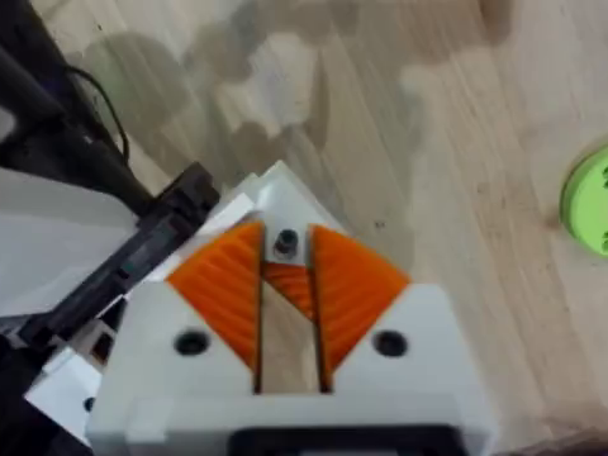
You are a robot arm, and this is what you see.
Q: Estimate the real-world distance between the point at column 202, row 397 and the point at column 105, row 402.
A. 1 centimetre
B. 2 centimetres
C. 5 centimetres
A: B.
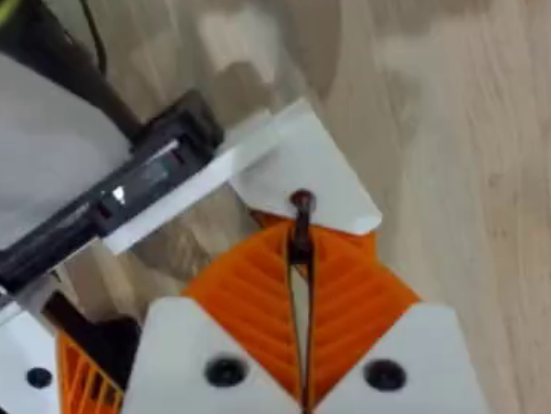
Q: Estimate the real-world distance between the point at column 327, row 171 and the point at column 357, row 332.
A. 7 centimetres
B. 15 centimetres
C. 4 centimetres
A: A.
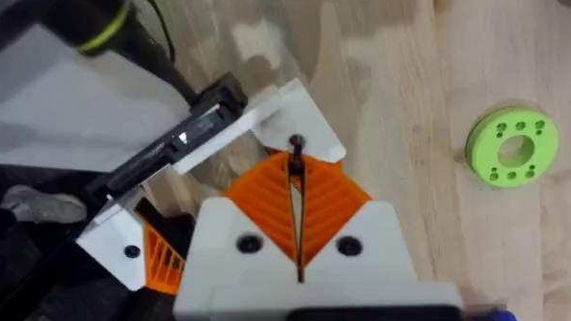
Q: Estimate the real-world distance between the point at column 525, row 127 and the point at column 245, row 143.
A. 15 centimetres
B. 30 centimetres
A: B.
